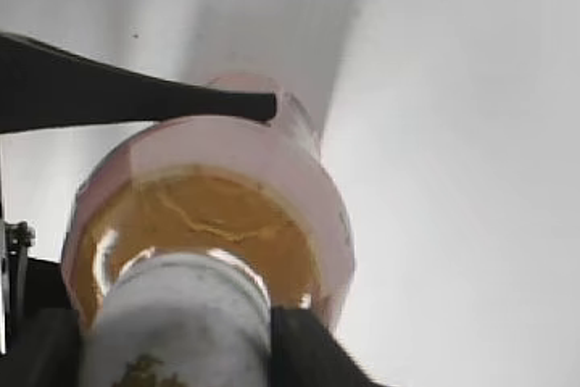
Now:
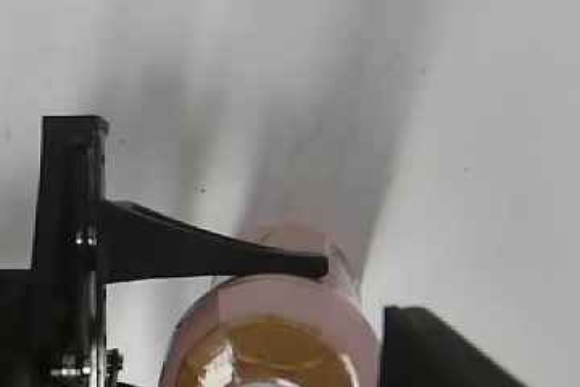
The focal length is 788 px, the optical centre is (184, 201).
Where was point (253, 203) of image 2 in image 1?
[196, 49]
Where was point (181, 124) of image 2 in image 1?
out of view
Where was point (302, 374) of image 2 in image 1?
[238, 241]
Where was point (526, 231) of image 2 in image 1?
[513, 68]
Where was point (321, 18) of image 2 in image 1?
out of view
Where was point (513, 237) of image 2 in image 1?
[498, 77]
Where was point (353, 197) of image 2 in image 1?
[313, 37]
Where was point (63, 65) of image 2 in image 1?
out of view
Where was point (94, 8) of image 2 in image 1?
out of view
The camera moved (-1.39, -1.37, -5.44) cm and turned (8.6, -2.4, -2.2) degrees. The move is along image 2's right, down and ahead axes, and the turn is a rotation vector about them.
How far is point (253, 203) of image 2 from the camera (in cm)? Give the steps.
In image 1: (196, 49)
Lens distortion: small
Corrected for the turn = (196, 49) rotated by (-8.6, 2.4, 2.2) degrees = (232, 170)
Parallax in y = 170 − 203 = -33 px
Pixels from centre = 170 − 201 = -31 px
Depth = (focal length × move down − pixels from centre × move ahead) / parallax = (788 × (-1.37) − (-31) × (-5.44)) / (-33) = (-1079.56 − 168.64) / (-33) = -1248.2 / (-33) = 37.8 cm
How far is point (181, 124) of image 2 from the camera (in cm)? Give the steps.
In image 1: out of view, so can't triangulate
Estimated depth ≈ 38.4 cm
